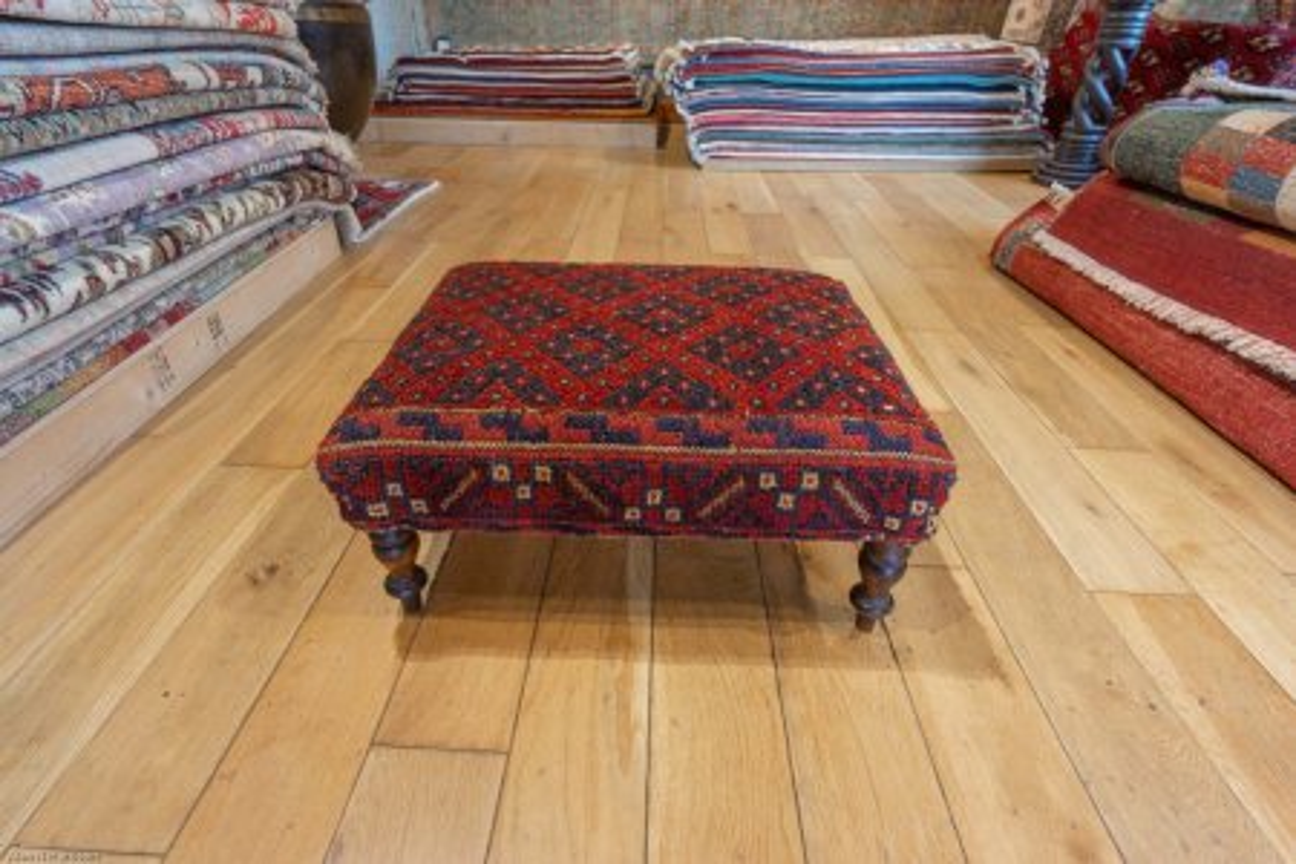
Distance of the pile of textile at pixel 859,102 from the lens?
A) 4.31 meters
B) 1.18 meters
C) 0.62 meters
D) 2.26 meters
D

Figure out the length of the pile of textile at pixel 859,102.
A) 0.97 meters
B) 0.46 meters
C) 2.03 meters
A

